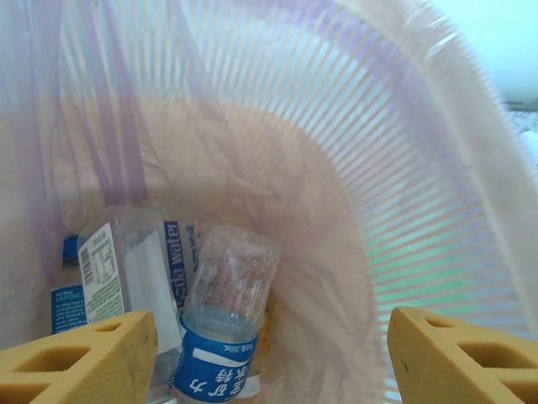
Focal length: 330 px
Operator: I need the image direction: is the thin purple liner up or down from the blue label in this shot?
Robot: Up.
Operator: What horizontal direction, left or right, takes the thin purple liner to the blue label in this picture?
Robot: Right.
